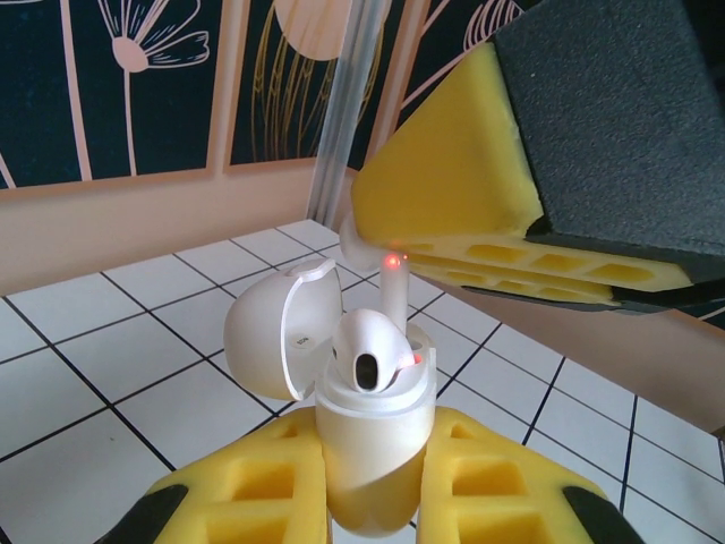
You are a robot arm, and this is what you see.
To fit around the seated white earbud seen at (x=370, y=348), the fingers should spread 0.5 inches.
